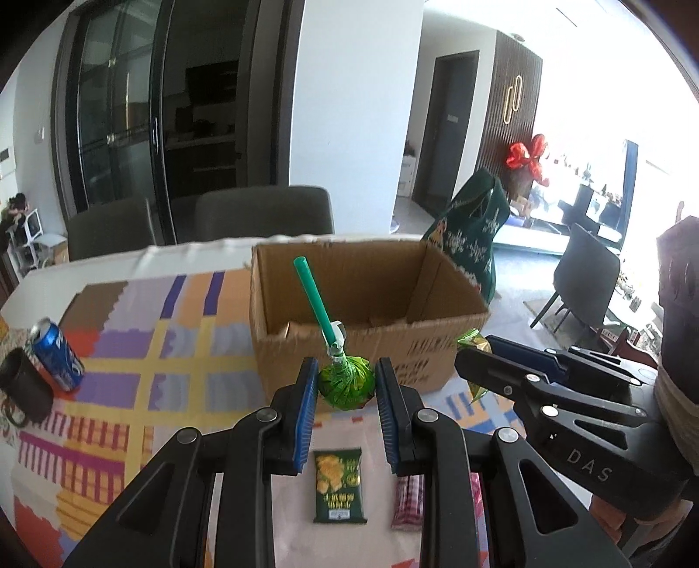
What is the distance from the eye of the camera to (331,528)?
0.20 metres

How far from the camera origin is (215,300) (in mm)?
442

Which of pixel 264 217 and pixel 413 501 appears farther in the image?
pixel 264 217

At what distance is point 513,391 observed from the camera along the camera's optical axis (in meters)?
0.10

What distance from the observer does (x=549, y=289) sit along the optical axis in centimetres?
204.1

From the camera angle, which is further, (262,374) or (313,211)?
(313,211)

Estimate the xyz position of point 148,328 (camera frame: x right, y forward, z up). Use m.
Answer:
(-0.338, 0.366, -0.053)

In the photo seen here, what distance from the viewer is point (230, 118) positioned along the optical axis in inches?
101.67

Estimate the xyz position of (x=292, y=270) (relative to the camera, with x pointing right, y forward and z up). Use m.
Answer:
(-0.067, 0.329, 0.033)

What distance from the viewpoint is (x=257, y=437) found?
0.221 ft

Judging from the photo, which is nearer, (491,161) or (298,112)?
(298,112)

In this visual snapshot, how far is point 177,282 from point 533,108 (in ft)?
10.25

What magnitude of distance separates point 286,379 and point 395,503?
0.18m

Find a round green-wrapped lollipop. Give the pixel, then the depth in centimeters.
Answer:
[346,387], 10.7 centimeters

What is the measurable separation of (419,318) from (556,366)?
11.25 inches

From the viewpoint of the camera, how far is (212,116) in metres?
2.52

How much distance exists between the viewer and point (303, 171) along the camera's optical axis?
125.3 centimetres

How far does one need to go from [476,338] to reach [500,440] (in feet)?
0.30
